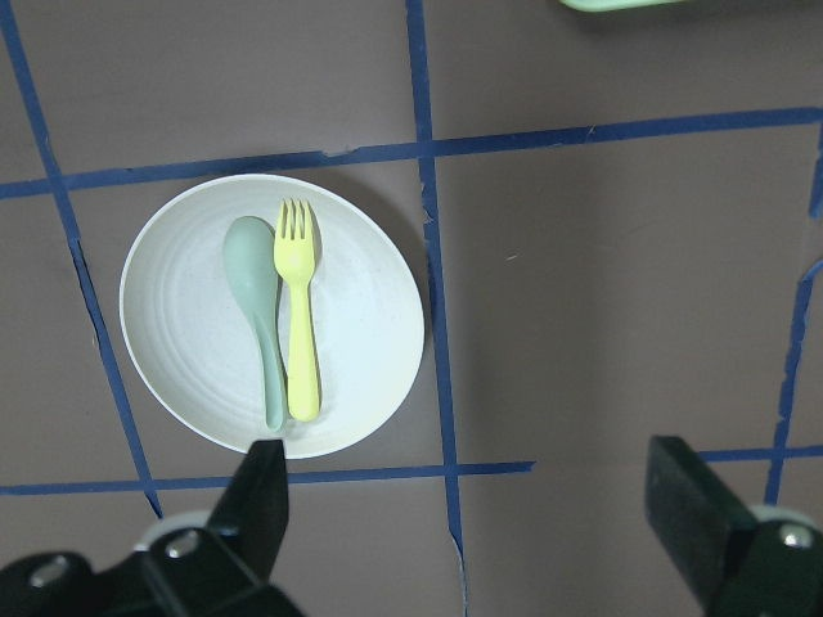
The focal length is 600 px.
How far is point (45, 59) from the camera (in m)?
0.36
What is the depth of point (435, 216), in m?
0.39
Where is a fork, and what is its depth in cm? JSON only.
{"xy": [296, 228], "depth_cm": 37.8}
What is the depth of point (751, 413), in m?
0.43
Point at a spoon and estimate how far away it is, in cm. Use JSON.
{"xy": [252, 277], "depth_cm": 38.5}
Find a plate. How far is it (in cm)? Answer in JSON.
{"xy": [189, 339], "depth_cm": 41.8}
